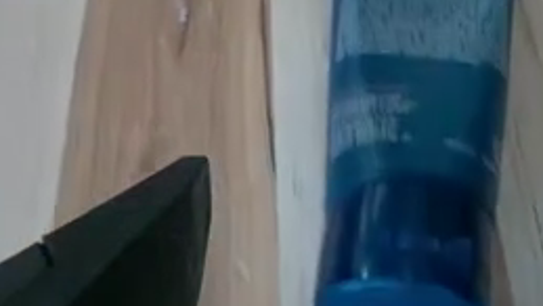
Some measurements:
For my depth test, please say which of the blue tube at pixel (411, 164) and the spot at (1, 292) is the farther object. Tell me briefly.

The blue tube at pixel (411, 164), by depth.

Of the spot at (443, 229) and the spot at (74, 32), which has the smaller depth? Answer in a sentence.

I'd say the spot at (443, 229).

camera to the spot at (479, 216) distance pls
Tell me briefly.

0.112 meters from the camera.

